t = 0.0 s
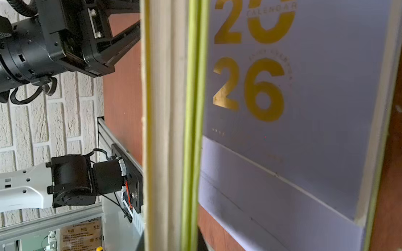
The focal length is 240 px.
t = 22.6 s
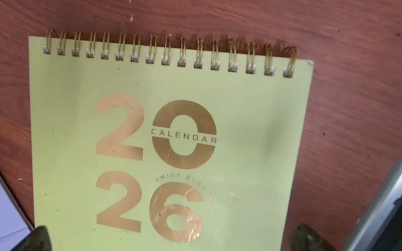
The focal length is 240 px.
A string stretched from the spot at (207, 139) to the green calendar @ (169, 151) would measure two centimetres.
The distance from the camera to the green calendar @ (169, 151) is fourteen centimetres.
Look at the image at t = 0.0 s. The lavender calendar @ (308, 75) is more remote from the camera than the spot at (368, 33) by two centimetres.
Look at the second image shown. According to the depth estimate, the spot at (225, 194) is fourteen centimetres from the camera.
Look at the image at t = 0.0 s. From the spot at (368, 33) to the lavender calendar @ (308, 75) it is three centimetres.
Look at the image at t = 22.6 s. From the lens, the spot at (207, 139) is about thirteen centimetres away.
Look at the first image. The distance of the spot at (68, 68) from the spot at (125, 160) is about thirty centimetres.
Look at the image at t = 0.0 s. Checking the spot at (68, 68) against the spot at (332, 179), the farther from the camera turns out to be the spot at (68, 68).
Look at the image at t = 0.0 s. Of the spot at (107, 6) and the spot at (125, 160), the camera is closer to the spot at (107, 6).
